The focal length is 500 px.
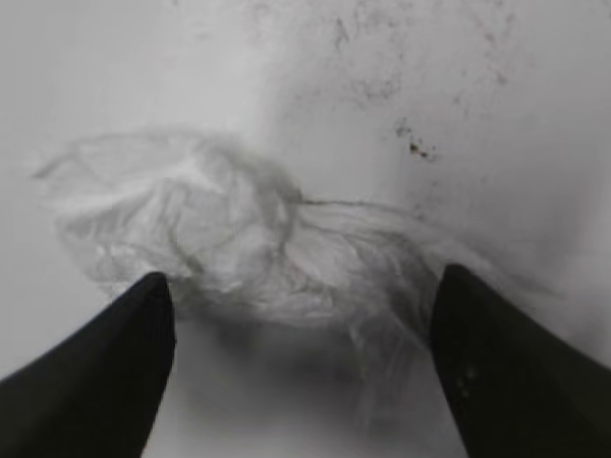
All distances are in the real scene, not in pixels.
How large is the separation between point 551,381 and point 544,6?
0.254 feet

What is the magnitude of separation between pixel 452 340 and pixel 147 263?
0.074 metres

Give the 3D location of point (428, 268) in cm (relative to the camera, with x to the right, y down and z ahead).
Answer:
(3.0, 0.9, 12.1)

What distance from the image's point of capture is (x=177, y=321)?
0.128m

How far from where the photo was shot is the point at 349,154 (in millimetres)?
115

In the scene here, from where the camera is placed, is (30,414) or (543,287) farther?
(543,287)

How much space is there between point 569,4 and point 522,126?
27 mm

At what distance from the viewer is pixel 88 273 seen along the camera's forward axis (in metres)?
0.125

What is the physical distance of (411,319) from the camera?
0.407ft

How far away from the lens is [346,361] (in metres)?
0.129

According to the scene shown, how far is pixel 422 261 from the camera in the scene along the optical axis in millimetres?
121

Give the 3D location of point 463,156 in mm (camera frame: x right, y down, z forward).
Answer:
(36, -17, 114)

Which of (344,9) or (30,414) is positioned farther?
(344,9)

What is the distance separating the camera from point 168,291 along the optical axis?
11.7cm

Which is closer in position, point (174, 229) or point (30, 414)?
point (30, 414)

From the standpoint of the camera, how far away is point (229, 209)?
117 millimetres

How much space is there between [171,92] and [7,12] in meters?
0.039

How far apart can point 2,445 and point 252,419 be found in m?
0.082

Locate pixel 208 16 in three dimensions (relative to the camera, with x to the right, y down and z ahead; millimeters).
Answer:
(-21, -47, 108)

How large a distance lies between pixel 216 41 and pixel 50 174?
51 millimetres

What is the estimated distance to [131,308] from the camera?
98mm
